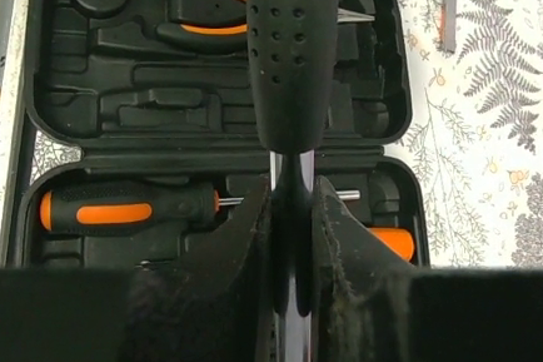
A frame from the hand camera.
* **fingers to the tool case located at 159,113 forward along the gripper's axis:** 12 centimeters.
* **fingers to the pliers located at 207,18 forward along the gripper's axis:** 18 centimeters.
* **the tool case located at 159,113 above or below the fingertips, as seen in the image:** Above.
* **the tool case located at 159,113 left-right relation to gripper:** Left.
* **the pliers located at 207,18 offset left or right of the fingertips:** Left by 6 centimeters.
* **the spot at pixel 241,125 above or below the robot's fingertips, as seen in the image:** Above.
